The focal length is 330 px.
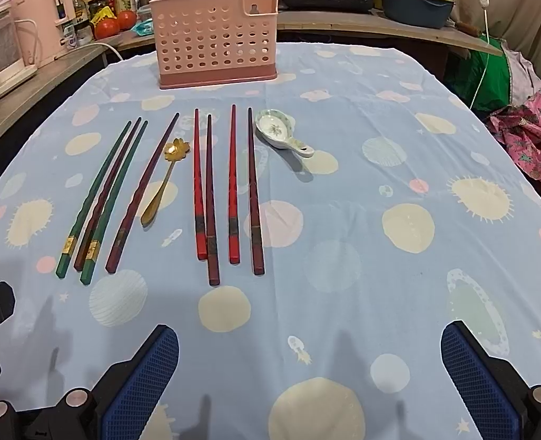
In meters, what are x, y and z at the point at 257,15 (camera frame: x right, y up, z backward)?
(-0.027, 0.292, -0.403)

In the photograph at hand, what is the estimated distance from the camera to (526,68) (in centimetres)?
83.2

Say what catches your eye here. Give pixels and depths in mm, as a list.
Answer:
- white ceramic spoon (280, 133): 343 mm
- gold spoon (164, 181): 301 mm
- table (414, 252): 226 mm
- pink perforated utensil holder (215, 38): 423 mm

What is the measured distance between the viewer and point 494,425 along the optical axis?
5.7 cm

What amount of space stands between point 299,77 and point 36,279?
1.417 feet

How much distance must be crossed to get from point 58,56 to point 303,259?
0.911 meters

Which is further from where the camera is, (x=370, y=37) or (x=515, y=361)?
(x=370, y=37)

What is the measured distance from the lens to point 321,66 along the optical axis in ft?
1.671

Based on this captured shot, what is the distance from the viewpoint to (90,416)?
0.062 metres

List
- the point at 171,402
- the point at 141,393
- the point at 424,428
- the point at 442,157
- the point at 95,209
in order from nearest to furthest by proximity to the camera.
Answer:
the point at 141,393 < the point at 424,428 < the point at 171,402 < the point at 95,209 < the point at 442,157

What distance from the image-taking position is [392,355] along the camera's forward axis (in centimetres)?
17.3

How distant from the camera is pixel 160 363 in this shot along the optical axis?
0.315 ft

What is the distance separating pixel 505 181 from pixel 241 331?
30.6 centimetres

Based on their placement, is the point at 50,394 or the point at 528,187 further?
the point at 528,187

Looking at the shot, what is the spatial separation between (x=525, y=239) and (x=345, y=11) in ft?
3.017

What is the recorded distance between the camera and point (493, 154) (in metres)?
0.321

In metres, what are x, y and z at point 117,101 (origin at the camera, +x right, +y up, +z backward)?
(-0.244, 0.185, -0.448)

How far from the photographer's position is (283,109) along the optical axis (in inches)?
15.18
